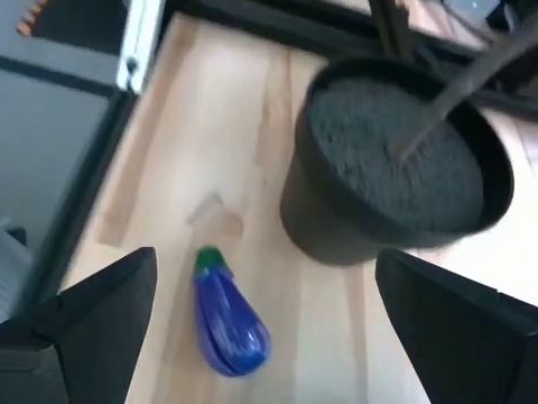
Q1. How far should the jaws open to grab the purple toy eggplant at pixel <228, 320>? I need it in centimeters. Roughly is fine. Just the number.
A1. 3

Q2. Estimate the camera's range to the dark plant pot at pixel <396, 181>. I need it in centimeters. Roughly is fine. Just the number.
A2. 19

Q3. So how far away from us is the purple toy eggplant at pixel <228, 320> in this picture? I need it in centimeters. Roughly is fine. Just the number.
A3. 19

